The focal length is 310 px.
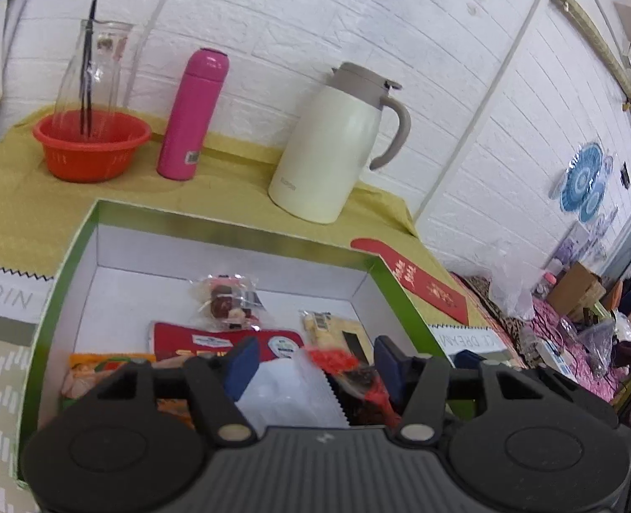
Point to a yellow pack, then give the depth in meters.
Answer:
(324, 327), 0.284 meters

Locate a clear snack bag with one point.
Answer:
(289, 390)

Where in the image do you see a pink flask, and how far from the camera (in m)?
[192, 114], 0.381 m

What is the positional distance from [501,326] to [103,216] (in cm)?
83.5

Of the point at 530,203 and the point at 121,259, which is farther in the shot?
the point at 530,203

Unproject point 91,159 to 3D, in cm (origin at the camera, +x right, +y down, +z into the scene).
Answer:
(-27.1, -11.8, 29.2)

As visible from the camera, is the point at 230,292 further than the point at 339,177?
No

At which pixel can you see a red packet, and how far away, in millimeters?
(218,342), 219 millimeters

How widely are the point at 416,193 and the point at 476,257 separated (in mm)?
377

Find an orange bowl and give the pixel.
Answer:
(90, 145)

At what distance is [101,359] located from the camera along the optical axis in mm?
149

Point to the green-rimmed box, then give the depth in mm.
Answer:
[385,277], 312 mm

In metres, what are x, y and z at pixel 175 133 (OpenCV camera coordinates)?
(-0.201, -0.177, 0.391)

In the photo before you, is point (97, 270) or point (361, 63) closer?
point (97, 270)

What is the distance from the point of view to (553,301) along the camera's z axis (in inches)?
45.26

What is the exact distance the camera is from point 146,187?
1.241ft

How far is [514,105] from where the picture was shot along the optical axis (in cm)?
59.2

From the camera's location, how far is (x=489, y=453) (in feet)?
0.150

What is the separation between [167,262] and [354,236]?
0.342 metres

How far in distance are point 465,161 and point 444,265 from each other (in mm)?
335

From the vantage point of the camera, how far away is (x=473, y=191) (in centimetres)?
72.9

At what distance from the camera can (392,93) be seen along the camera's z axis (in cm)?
52.6

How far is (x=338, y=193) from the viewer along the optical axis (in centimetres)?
49.5
